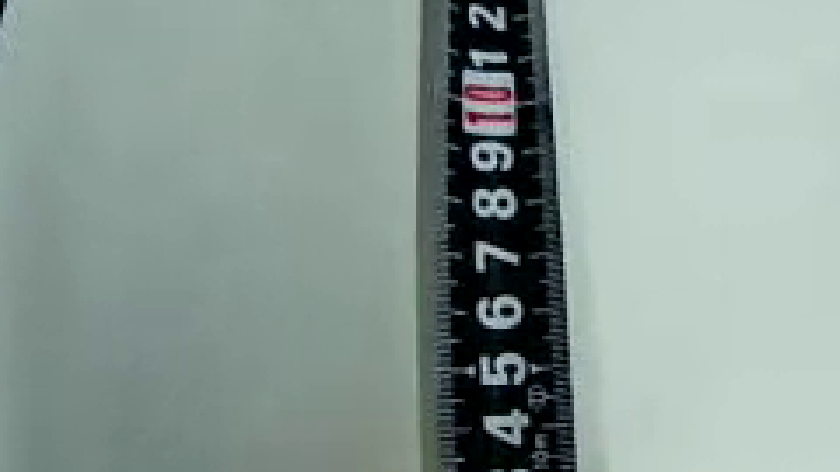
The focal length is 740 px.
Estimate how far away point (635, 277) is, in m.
0.142
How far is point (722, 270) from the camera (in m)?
0.141
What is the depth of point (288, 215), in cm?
14.9
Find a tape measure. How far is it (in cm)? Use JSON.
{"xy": [505, 421], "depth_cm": 12.1}
